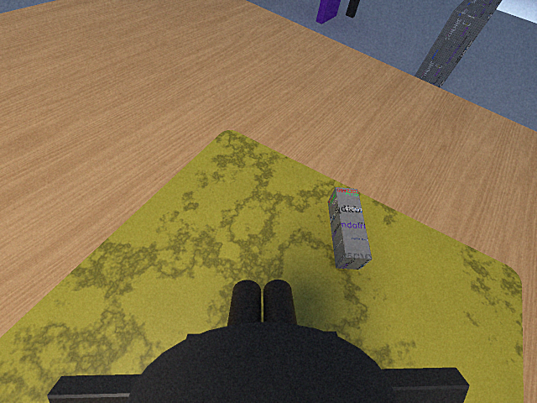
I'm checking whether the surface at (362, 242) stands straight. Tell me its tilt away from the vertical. 90°.
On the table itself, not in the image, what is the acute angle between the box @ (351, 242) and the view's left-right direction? 88°.
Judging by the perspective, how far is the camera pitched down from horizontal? 56°.
